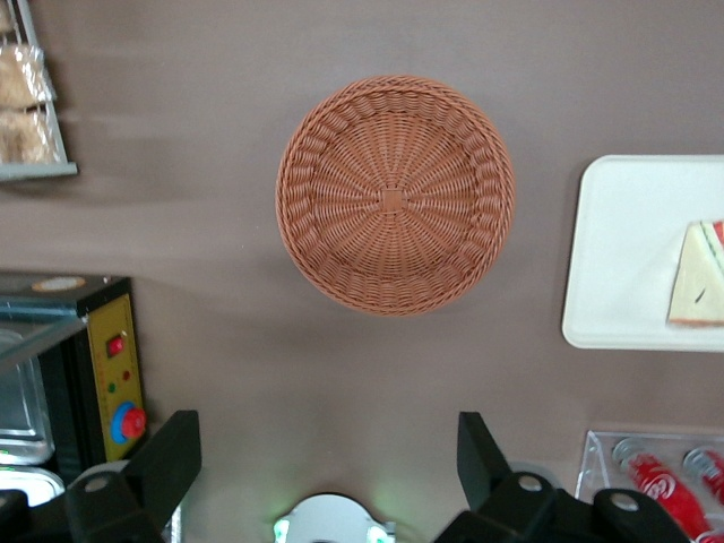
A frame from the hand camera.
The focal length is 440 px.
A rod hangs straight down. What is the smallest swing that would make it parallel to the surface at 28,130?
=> 84 degrees
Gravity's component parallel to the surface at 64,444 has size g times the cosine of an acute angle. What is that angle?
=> 80 degrees
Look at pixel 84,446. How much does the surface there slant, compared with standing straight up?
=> 62 degrees
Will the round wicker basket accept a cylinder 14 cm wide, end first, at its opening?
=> Yes
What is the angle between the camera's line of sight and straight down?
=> 15 degrees
